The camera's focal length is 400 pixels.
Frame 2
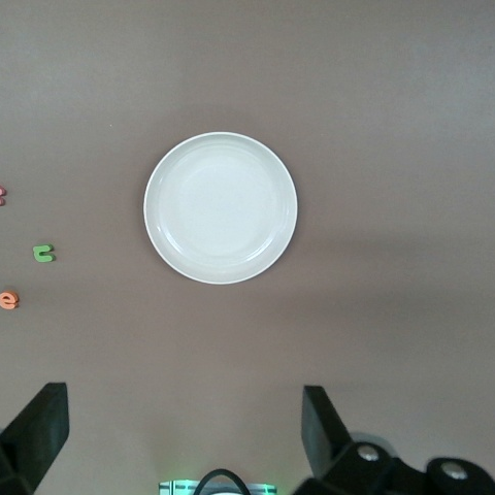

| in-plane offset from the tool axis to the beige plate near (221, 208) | 2.3 centimetres to the right, 7.1 centimetres up |
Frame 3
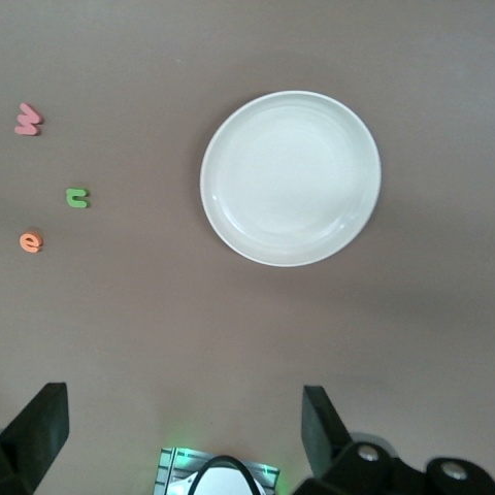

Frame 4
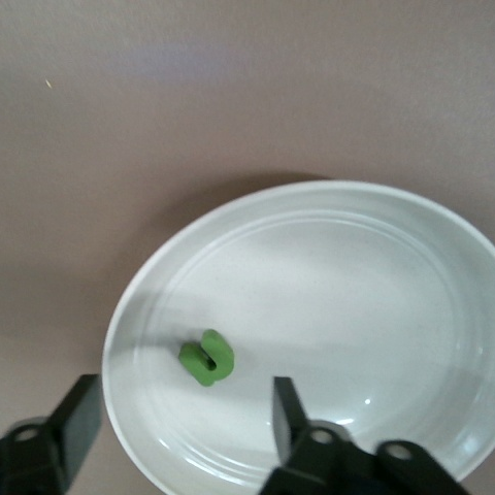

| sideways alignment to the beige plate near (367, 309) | 8.6 centimetres to the right |
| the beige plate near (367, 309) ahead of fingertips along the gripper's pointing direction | 3.5 centimetres |
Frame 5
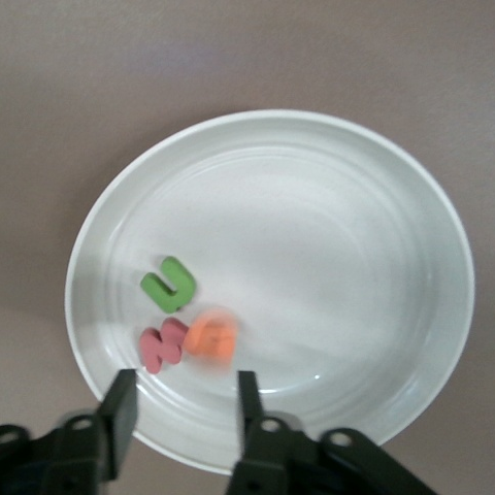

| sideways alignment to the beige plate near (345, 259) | 7.9 centimetres to the right |
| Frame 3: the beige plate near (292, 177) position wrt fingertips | 10.3 centimetres to the right, 10.7 centimetres up, 31.2 centimetres forward |
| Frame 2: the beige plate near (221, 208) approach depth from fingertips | 38.4 centimetres |
